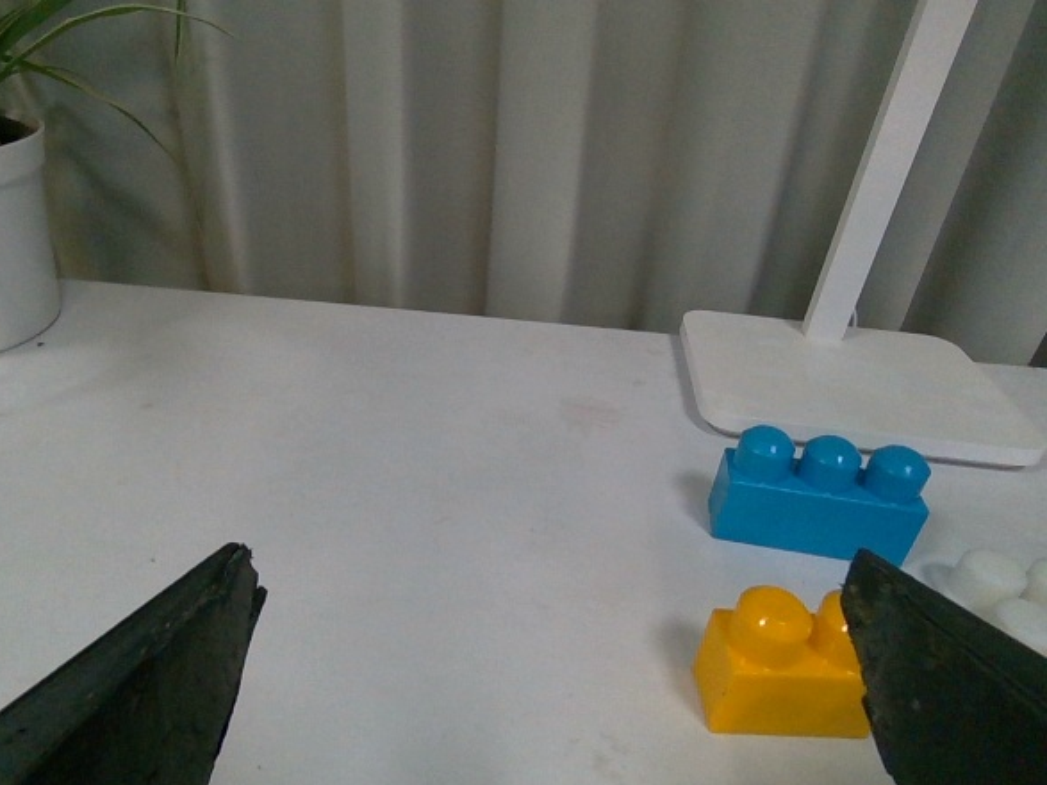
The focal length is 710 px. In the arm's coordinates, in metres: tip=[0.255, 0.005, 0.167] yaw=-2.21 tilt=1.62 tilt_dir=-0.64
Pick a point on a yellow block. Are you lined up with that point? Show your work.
Yellow block: at (773, 664)
Where the gripper would land if lowered vertically: below the picture
Gap right in the picture ≈ 0.104 m
Gap up in the picture ≈ 0.115 m
Picture right, in the arm's axes = (cos(yaw), sin(yaw)) = (cos(-2.21), sin(-2.21)) = (-0.597, -0.803)
Picture up, in the arm's axes = (-sin(yaw), cos(yaw)) = (0.803, -0.597)
Move = gap right × picture right + gap up × picture up = 0.104 × (-0.597, -0.803) + 0.115 × (0.803, -0.597) = (0.030, -0.152) m
Target = tip + move = (0.255, 0.005) + (0.030, -0.152) = (0.285, -0.147) m
Distance to move = √(0.030² + (-0.152)²) = 0.155 m
Lined up (within 0.02 m)? 0.155 ≥ 0.02, so no
